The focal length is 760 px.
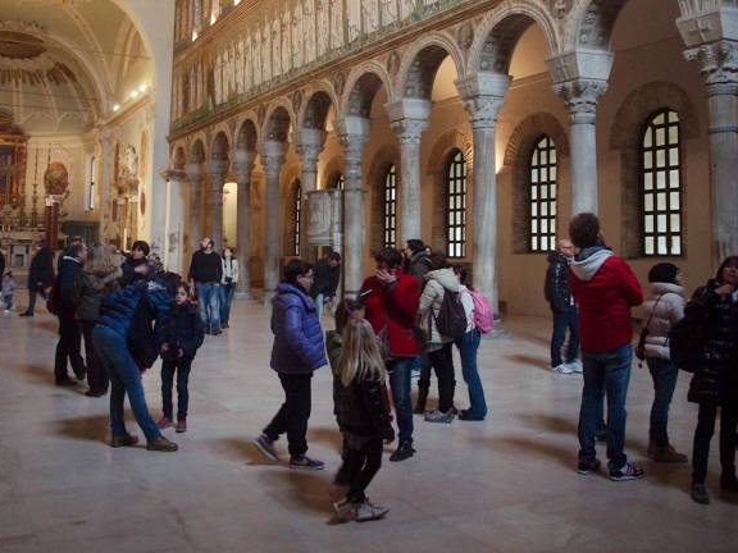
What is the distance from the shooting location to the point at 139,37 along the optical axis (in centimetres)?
3366

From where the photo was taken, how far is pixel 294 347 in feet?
15.5

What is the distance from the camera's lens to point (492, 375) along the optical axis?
9041mm

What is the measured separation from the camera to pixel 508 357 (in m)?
10.6

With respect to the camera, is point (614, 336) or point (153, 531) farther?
point (614, 336)

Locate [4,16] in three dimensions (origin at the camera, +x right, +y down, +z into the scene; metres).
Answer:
(-16.93, -12.11, 35.11)

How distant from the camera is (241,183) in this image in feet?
76.6

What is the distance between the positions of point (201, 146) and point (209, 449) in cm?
2251

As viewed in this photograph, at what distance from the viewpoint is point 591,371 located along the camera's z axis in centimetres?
491

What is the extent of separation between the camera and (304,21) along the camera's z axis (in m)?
19.5

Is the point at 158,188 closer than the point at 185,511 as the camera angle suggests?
No

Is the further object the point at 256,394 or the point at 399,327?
the point at 256,394

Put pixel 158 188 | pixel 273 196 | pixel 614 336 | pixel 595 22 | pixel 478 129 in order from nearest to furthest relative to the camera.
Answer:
pixel 614 336 → pixel 595 22 → pixel 478 129 → pixel 273 196 → pixel 158 188

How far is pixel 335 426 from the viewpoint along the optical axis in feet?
20.7

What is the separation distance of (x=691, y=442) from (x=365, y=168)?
758 inches

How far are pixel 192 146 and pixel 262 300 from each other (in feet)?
26.8

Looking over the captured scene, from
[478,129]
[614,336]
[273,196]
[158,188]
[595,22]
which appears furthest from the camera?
[158,188]

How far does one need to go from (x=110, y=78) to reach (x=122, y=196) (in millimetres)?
6202

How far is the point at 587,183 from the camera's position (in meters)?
11.4

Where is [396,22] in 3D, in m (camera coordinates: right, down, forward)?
(0.56, -5.20, 15.55)

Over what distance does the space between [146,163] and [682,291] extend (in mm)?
28521

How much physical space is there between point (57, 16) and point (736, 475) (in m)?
37.5

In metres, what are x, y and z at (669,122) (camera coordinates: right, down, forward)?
(6.19, -3.18, 15.75)
